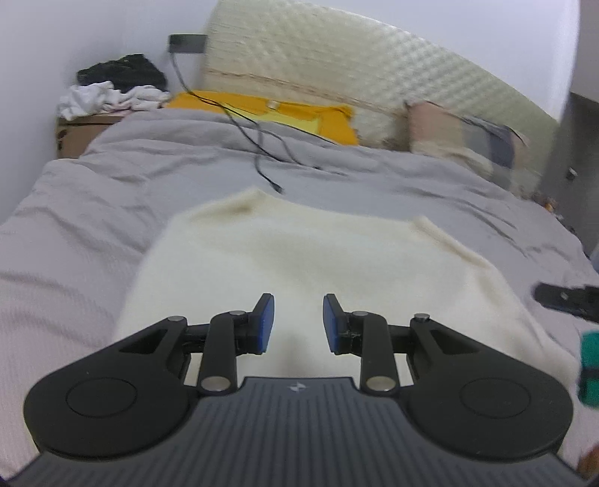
| lens-to-cream sweater at pixel [300, 259] distance | 285mm |
| the gray bed cover at pixel [94, 195] z distance from camera | 353mm |
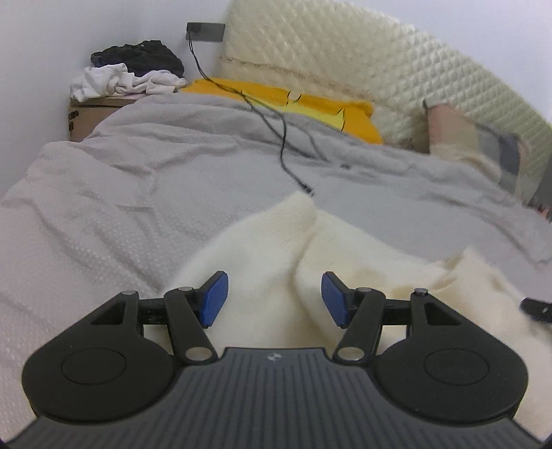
| lens-to-cardboard box at pixel [86, 114] distance | 686mm |
| the quilted cream headboard at pixel [379, 62] z distance from camera | 841mm |
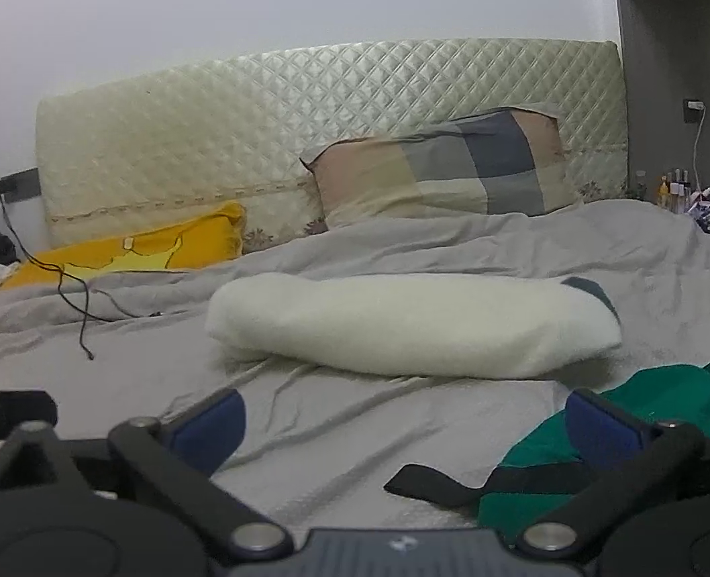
| lens-to-black strap at pixel [431, 484] distance | 385mm |
| the surface at [128, 221] z distance from camera | 1316mm |
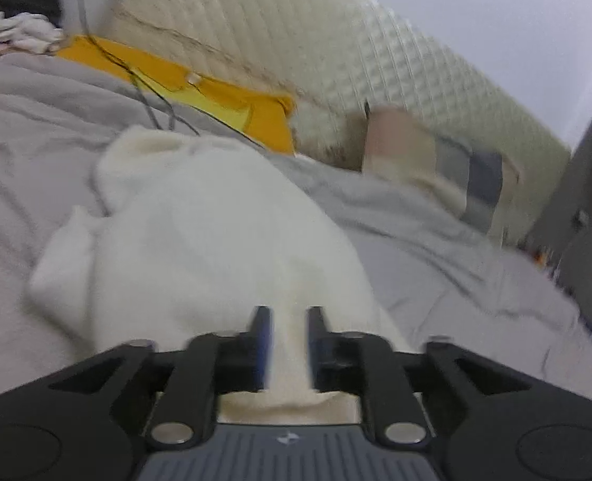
| lens-to-quilted cream headboard at pixel [343, 36] distance | 1106mm |
| the surface at [561, 96] z distance from camera | 1374mm |
